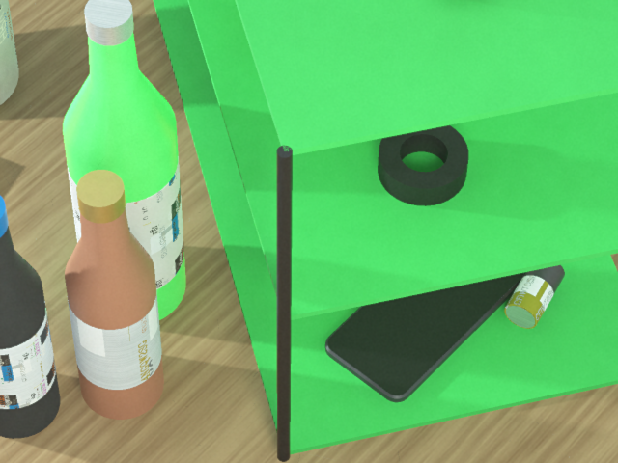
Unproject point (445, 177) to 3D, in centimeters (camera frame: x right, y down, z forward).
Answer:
(9.0, -3.5, 137.9)

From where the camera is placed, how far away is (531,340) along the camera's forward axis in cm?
153.0

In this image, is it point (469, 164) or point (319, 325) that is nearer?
point (469, 164)

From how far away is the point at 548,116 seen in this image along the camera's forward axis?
1436 millimetres

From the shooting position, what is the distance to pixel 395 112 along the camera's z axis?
1.217 m

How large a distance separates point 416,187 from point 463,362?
0.637 ft

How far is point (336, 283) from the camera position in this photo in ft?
4.434

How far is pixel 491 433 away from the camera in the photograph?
1.489m

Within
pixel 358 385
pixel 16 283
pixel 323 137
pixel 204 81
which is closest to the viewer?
pixel 323 137

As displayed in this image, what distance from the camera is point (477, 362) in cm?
151.8

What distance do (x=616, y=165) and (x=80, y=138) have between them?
0.359 meters

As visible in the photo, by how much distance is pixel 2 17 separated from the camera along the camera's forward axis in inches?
62.75

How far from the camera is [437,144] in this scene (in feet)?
4.605

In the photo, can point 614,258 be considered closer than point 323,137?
No

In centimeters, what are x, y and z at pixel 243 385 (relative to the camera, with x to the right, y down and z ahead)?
(-4.7, 11.1, 151.0)

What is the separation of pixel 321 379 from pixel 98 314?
0.198 metres

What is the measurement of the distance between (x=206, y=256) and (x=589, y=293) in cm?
28.7
